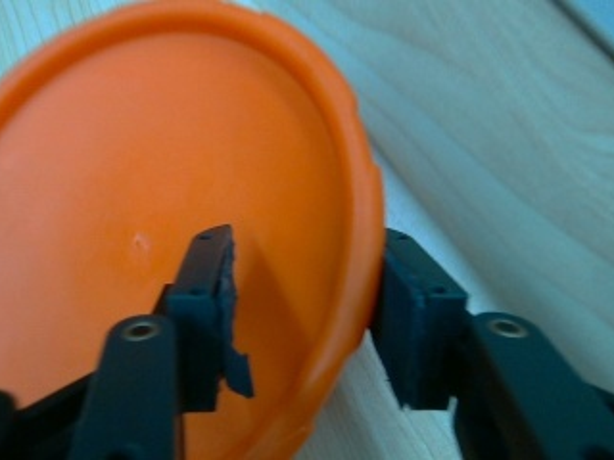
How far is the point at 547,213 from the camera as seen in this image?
0.438 feet

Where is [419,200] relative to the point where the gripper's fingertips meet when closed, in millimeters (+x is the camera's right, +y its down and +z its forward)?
(37, -16, 23)

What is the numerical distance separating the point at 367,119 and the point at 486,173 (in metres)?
0.042

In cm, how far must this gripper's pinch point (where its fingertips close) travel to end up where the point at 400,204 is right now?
4.1

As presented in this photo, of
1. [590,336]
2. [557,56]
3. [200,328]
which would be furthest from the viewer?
[557,56]

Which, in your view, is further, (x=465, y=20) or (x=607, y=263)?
(x=465, y=20)

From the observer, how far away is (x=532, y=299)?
12.5cm

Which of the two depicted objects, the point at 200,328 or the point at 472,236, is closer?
the point at 200,328

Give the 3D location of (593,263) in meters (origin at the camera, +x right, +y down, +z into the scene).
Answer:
(0.082, 0.010, 0.128)

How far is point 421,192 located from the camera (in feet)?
0.446

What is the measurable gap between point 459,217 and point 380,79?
0.184 ft

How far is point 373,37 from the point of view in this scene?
156 mm

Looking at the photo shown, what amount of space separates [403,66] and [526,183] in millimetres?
57

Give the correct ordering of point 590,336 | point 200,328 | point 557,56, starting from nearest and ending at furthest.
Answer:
point 200,328 < point 590,336 < point 557,56

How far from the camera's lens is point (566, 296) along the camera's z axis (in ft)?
0.412

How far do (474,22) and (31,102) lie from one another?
0.159m

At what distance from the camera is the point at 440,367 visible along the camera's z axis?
73mm

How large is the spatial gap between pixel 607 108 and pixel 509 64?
33mm

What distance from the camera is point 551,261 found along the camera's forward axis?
5.06 inches

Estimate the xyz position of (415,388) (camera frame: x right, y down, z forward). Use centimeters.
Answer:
(1.8, 2.7, 7.4)

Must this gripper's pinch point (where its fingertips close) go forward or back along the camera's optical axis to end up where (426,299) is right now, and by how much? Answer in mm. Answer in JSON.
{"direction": "back", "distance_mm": 43}

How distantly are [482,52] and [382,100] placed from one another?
40 millimetres

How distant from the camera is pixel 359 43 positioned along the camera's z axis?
15.5 centimetres

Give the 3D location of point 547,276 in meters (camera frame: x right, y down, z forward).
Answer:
(0.069, 0.014, 0.127)

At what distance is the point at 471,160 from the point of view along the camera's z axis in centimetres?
13.9

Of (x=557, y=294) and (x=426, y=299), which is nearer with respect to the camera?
(x=426, y=299)

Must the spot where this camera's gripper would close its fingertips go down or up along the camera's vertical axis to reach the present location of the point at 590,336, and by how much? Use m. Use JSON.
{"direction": "down", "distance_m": 0.023}
